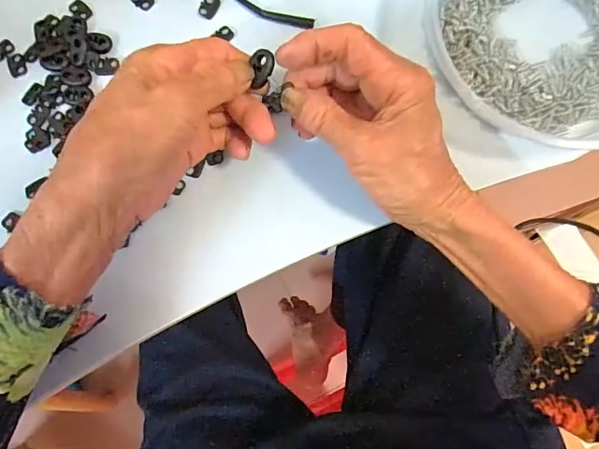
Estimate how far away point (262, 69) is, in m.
0.236
